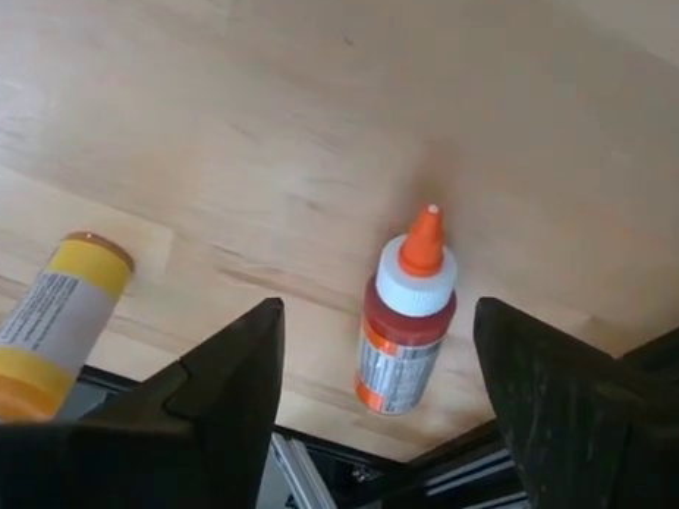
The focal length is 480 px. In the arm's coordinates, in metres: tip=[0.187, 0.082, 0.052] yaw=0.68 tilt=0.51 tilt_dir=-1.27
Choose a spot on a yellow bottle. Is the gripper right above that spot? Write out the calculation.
Yellow bottle: pixel (35, 330)
Where the gripper would land: (415, 162)
Error right in the image ≈ -0.134 m
Error up in the image ≈ -0.065 m
Image right, in the arm's axes = (cos(yaw), sin(yaw)) = (cos(0.68), sin(0.68)) = (0.778, 0.629)
Image up, in the arm's axes = (-sin(yaw), cos(yaw)) = (-0.629, 0.778)
Move = error right · image right + error up · image up = -0.134 · (0.778, 0.629) + (-0.065) · (-0.629, 0.778) = (-0.063, -0.135) m
Goal = tip + move = (0.187, 0.082) + (-0.063, -0.135) = (0.124, -0.053) m
Length of the move = √((-0.063)² + (-0.135)²) = 0.149 m
Lined up (within 0.02 m)? 0.149 ≥ 0.02, so no
